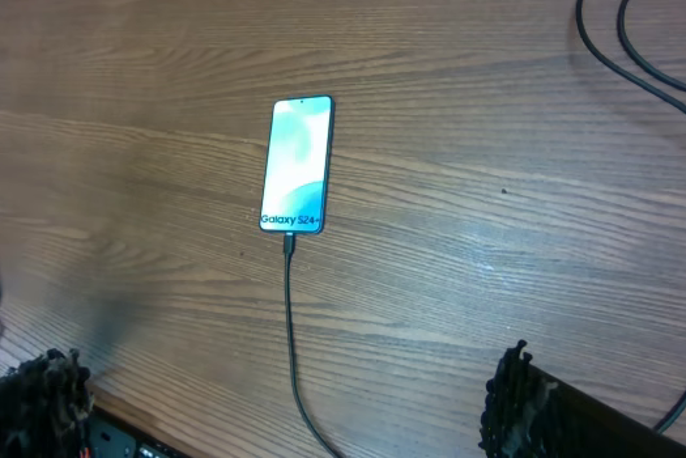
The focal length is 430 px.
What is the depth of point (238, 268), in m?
0.49
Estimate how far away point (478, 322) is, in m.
0.38
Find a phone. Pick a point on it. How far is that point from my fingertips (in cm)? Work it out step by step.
Where the fingertips would meet: at (287, 376), depth ≈ 9.5 cm
Phone: at (302, 115), depth ≈ 48.9 cm
Forward = object depth − fingertip depth = 48.9 − 9.5 = 39.4 cm
Right of the fingertips ≈ 1.6 cm
Down from the fingertips ≈ -15.5 cm
Distance = √(forward² + right² + down²) = √(39.4² + 1.6² + (-15.5)²) = 42.4 cm
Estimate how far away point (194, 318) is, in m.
0.51
